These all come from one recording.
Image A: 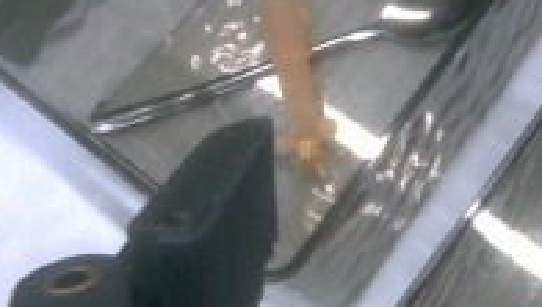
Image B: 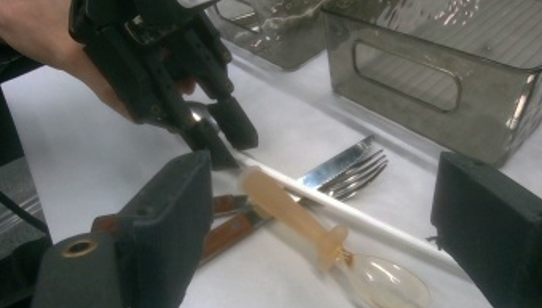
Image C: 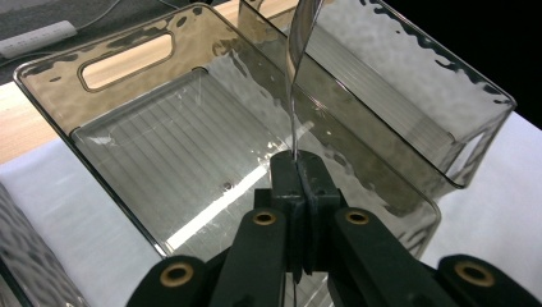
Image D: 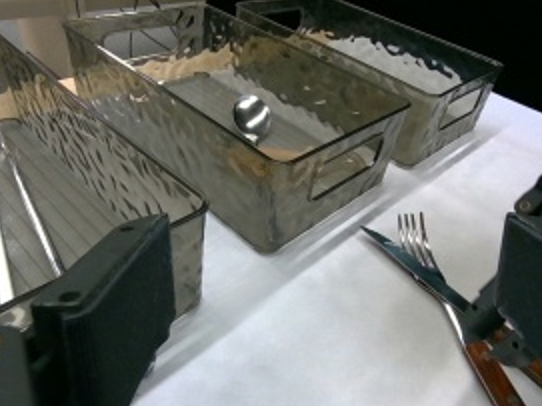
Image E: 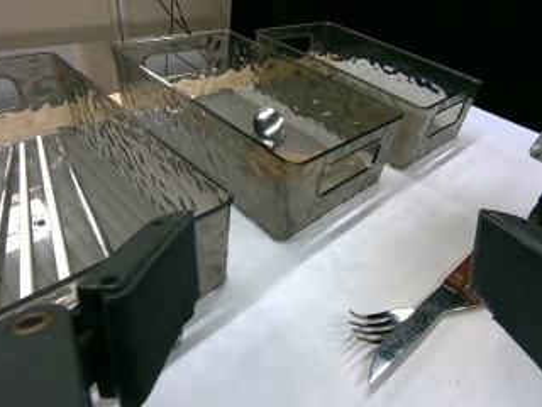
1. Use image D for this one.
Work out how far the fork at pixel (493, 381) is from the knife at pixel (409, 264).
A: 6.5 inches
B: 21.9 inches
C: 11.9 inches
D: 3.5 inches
D: 3.5 inches
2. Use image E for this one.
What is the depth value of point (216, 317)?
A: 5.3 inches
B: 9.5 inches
B: 9.5 inches
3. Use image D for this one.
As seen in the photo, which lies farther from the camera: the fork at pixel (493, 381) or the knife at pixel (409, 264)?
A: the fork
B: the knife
B: the knife
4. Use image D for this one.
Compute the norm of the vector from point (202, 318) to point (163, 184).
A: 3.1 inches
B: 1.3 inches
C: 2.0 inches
A: 3.1 inches
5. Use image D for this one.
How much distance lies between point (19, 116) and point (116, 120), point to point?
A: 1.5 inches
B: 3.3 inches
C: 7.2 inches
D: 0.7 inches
B: 3.3 inches
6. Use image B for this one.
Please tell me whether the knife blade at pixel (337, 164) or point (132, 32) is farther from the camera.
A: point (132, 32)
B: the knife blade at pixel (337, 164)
B: the knife blade at pixel (337, 164)
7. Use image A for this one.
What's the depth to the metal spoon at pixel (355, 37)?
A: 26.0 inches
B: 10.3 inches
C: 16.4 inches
B: 10.3 inches
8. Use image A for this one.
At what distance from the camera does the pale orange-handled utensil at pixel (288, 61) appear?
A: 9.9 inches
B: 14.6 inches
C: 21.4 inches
A: 9.9 inches
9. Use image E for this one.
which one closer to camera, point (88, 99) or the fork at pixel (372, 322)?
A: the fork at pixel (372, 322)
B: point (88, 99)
A: the fork at pixel (372, 322)
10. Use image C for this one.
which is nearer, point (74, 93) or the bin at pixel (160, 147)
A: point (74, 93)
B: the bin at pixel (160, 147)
A: point (74, 93)
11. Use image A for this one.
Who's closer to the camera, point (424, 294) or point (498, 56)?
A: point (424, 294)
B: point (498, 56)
A: point (424, 294)
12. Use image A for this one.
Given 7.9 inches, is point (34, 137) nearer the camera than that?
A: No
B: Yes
A: No
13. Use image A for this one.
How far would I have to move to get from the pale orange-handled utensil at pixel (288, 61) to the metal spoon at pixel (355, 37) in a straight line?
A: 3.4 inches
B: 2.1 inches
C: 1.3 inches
C: 1.3 inches
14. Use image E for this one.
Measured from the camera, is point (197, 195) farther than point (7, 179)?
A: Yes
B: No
B: No
